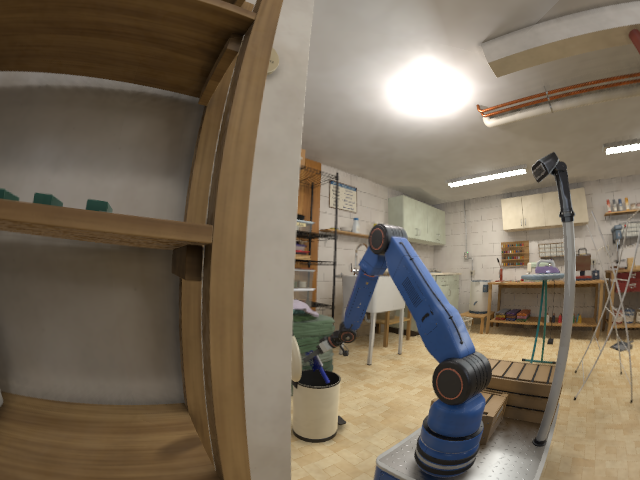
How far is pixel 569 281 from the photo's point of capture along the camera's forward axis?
55.4cm

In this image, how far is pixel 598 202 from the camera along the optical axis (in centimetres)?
234.3

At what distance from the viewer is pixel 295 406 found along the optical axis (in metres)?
1.17

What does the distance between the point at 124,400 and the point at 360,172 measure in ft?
11.43

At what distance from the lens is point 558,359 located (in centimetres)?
56.2

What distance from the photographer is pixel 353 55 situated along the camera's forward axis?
1385 millimetres

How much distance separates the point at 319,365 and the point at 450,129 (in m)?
2.26

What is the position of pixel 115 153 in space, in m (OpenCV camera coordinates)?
(-0.405, -0.171, 0.398)

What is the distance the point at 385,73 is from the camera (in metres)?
1.53

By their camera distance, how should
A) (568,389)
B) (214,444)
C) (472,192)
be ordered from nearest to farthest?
(214,444), (568,389), (472,192)

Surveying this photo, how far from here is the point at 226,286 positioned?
0.26 m

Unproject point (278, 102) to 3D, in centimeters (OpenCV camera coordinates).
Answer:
(-10.7, -35.5, 61.9)

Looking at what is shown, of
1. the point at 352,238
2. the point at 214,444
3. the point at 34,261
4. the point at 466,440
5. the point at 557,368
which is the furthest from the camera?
the point at 352,238

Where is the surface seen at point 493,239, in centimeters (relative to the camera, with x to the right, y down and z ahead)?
(292.4, -0.8, 383.0)

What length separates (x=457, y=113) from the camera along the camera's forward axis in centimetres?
186.5

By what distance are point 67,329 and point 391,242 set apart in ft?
3.17

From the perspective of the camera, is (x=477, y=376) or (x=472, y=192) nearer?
(x=477, y=376)

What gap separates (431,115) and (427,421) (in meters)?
2.19

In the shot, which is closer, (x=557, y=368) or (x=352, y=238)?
(x=557, y=368)

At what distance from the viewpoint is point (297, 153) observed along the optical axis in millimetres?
642

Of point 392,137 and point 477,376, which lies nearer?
point 477,376

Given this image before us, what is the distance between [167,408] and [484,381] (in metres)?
0.78

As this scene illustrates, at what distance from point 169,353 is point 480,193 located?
4.68m
